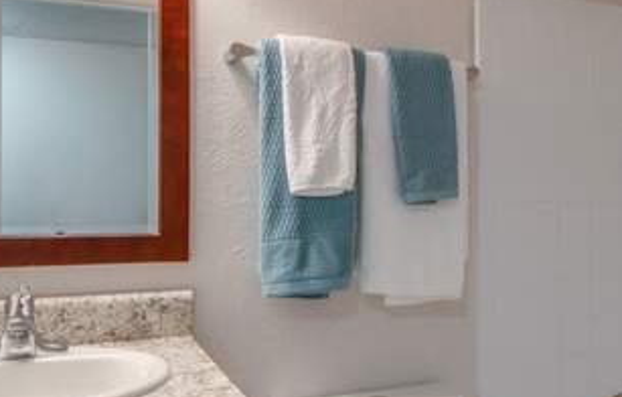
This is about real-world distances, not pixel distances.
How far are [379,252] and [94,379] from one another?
0.65 m

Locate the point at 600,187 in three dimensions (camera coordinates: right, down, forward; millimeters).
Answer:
(851, -32, 1834)

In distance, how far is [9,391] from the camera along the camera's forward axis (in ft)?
3.88

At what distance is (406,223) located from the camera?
4.86 feet

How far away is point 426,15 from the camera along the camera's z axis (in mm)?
1662

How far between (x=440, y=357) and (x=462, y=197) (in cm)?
44

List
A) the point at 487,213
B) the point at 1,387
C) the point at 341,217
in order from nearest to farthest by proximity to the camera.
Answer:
the point at 1,387 < the point at 341,217 < the point at 487,213

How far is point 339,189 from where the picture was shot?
1369 millimetres

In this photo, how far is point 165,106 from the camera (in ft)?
4.69

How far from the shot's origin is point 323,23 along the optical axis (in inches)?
61.8

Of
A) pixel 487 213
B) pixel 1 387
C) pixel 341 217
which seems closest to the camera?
pixel 1 387

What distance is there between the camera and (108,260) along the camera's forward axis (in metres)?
1.40

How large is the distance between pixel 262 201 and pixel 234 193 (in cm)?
11

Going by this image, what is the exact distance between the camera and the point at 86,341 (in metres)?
1.33

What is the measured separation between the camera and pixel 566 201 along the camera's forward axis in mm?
1784

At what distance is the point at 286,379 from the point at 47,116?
2.61 feet

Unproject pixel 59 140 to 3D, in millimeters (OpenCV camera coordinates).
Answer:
(-531, -122, 1379)

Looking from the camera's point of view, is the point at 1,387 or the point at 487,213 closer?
the point at 1,387

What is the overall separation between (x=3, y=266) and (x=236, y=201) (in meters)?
0.50

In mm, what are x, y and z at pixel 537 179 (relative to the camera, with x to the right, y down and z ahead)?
(634, -53, 1750)

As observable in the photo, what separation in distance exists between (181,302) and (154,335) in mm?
87

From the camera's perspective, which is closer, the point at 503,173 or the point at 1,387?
the point at 1,387
